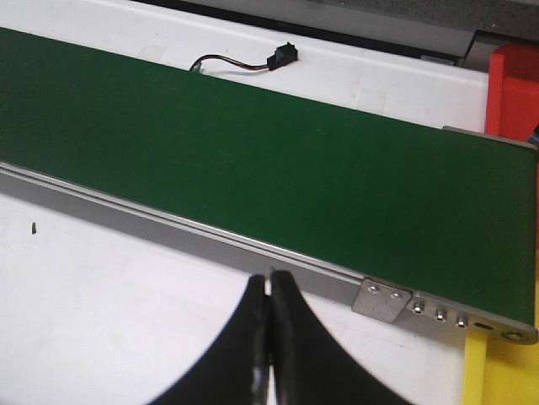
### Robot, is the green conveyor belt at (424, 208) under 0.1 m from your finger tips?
no

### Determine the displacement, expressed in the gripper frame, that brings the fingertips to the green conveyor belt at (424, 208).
0.114 m to the right; 0.051 m down; 0.194 m forward

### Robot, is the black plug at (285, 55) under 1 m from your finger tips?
yes

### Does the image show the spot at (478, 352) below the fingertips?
yes

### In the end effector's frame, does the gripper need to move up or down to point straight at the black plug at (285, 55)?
up

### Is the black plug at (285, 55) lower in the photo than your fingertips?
no

